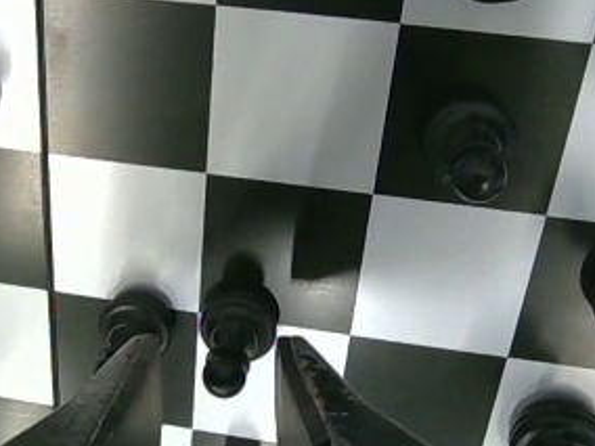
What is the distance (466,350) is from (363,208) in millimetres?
38

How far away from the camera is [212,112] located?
0.497 ft

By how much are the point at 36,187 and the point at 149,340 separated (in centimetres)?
4.3

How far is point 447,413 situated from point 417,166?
2.22 inches

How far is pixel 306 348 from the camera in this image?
0.450 feet

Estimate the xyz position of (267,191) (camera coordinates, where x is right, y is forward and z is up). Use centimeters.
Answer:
(-0.6, 15.7, 0.6)

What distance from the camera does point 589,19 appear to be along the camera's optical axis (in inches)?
5.48

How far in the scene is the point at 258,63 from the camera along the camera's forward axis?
14.7 centimetres

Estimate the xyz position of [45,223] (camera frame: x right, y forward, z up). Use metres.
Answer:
(-0.052, 0.165, 0.000)

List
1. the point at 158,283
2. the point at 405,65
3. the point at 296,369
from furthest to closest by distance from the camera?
the point at 158,283, the point at 405,65, the point at 296,369

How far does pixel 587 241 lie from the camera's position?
156mm

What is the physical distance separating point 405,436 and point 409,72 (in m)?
0.070

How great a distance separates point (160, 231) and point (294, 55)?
4.4 cm

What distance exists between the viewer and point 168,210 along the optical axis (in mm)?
161

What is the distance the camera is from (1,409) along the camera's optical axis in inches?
7.40

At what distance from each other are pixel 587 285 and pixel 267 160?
6.5cm

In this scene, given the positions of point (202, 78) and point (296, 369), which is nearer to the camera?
point (296, 369)

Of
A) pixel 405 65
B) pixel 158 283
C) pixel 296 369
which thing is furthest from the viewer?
pixel 158 283

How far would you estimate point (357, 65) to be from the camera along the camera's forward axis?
0.478 feet

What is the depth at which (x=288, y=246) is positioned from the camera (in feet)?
0.531

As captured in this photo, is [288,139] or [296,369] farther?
[288,139]

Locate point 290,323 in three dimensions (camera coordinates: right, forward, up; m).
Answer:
(-0.002, 0.170, -0.021)
